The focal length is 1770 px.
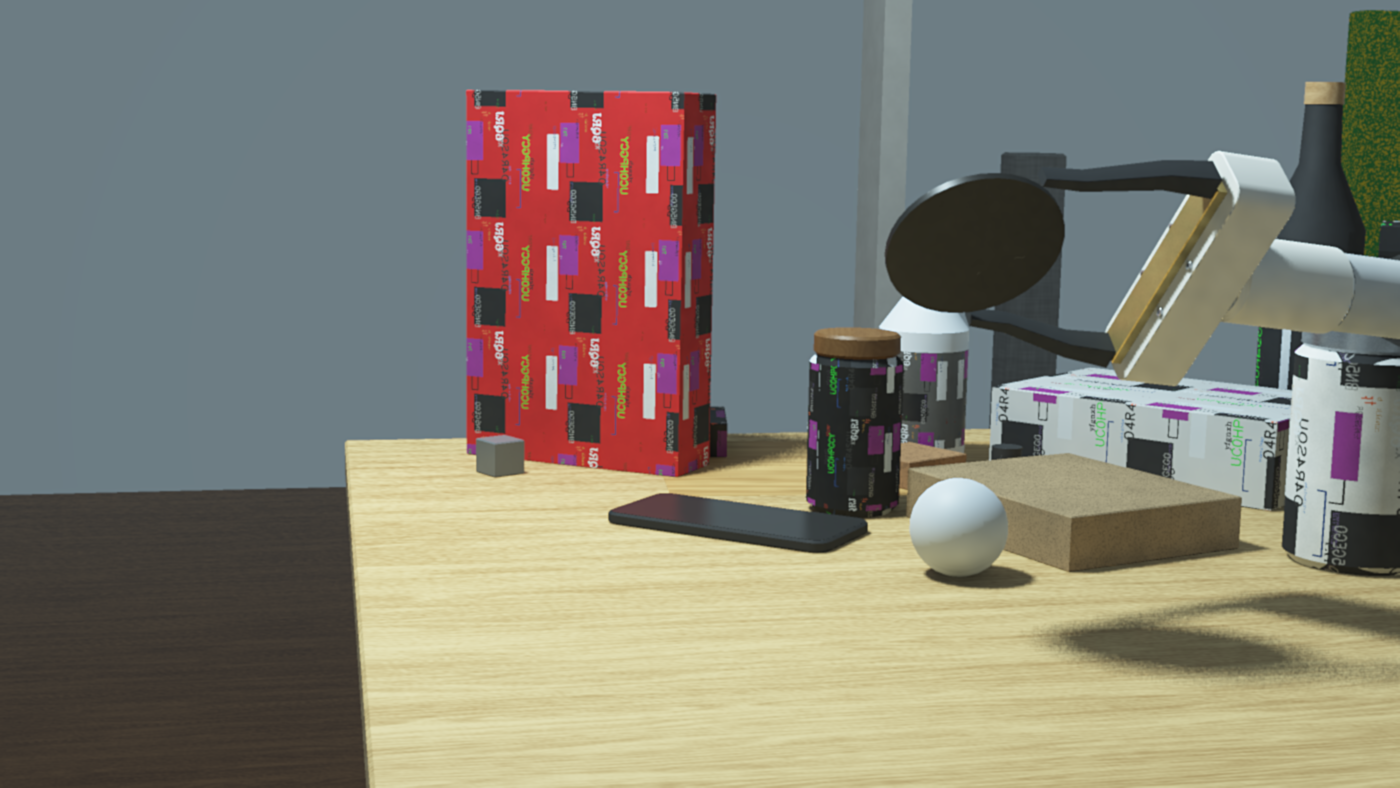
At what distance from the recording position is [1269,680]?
854 millimetres

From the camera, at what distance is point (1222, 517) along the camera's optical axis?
3.648ft

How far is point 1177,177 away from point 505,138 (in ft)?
1.974

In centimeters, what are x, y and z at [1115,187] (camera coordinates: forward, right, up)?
(88.5, 20.7, 10.3)

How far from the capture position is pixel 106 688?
366.5 cm

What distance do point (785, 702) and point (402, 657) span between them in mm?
193

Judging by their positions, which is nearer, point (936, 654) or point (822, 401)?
point (936, 654)

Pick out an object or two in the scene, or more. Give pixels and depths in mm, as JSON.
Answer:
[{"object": "box", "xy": [591, 275], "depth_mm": 1323}, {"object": "cube", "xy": [500, 456], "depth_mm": 1302}]

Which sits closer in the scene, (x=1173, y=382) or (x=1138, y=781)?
(x=1138, y=781)

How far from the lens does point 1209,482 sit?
4.140ft

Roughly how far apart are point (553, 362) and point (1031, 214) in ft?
1.751

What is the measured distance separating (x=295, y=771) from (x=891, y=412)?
2.312 m

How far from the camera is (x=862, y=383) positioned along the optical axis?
3.847 feet

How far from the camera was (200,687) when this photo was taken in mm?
3682

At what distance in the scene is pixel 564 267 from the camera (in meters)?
1.331

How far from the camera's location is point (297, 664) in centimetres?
384.9

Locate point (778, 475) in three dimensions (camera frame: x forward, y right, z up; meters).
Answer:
(1.330, 0.059, -0.061)

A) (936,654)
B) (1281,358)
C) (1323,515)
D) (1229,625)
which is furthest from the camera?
(1281,358)
